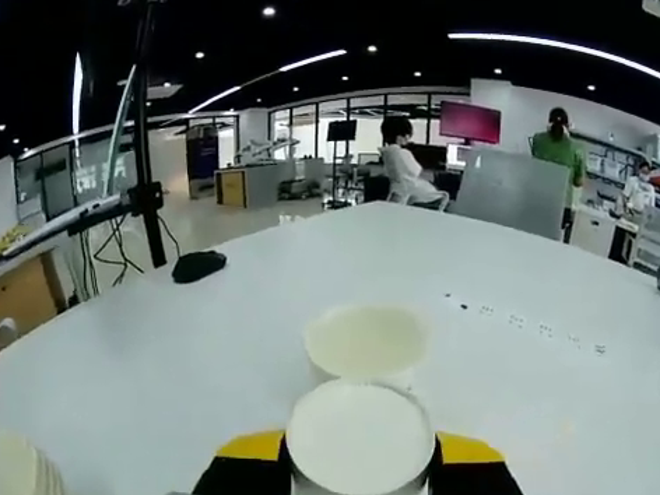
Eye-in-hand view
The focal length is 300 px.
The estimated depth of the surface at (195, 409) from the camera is 20 cm.
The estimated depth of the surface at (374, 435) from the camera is 8 cm.
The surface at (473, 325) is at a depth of 31 cm.
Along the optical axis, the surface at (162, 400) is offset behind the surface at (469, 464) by 14 cm.
